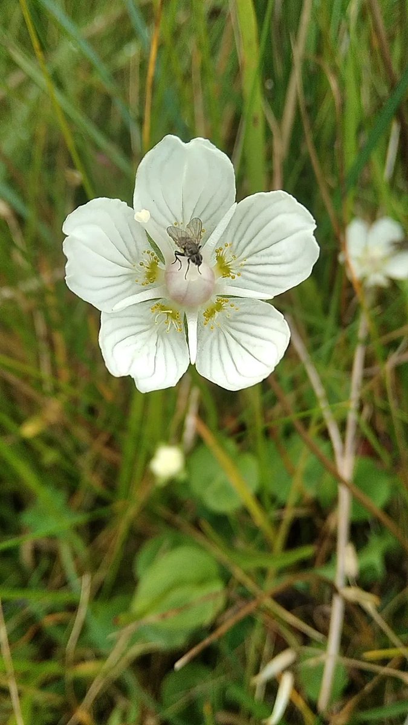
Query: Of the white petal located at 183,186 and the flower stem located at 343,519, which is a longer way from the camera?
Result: The flower stem is the farther one.
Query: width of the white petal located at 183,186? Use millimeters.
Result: Something like 11 mm.
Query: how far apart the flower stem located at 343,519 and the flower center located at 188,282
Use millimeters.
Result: ~48 mm
